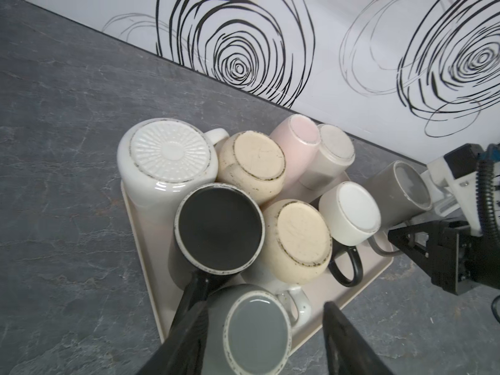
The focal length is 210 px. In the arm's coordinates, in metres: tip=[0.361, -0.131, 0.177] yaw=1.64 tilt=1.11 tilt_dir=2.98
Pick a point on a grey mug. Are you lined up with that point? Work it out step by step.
Grey mug: pixel (257, 334)
Where the gripper would land if lowered vertically: (223, 323)
Offset right in the image: about 0.025 m
Offset up in the image: about -0.006 m
Image right, in the arm's axes = (cos(yaw), sin(yaw)) = (cos(1.64), sin(1.64)) = (-0.069, 0.998)
Image up, in the arm's axes = (-sin(yaw), cos(yaw)) = (-0.998, -0.069)
Move = offset right * image right + offset up * image up = 0.025 * (-0.069, 0.998) + (-0.006) * (-0.998, -0.069) = (0.004, 0.025) m
Goal = tip + move = (0.361, -0.131) + (0.004, 0.025) = (0.365, -0.106) m
Length of the move = sqrt(0.004^2 + 0.025^2) = 0.025 m
Lined up (within 0.02 m)? 0.025 >= 0.02, so no
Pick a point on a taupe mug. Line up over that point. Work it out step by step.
Taupe mug: pixel (396, 194)
Where the gripper would land if lowered vertically: (223, 323)
Offset right in the image: about 0.229 m
Offset up in the image: about 0.149 m
Image right, in the arm's axes = (cos(yaw), sin(yaw)) = (cos(1.64), sin(1.64)) = (-0.069, 0.998)
Image up, in the arm's axes = (-sin(yaw), cos(yaw)) = (-0.998, -0.069)
Move = offset right * image right + offset up * image up = 0.229 * (-0.069, 0.998) + 0.149 * (-0.998, -0.069) = (-0.165, 0.218) m
Goal = tip + move = (0.361, -0.131) + (-0.165, 0.218) = (0.196, 0.087) m
Length of the move = sqrt((-0.165)^2 + 0.218^2) = 0.273 m
Lined up already (within 0.02 m)? 0.273 >= 0.02, so no
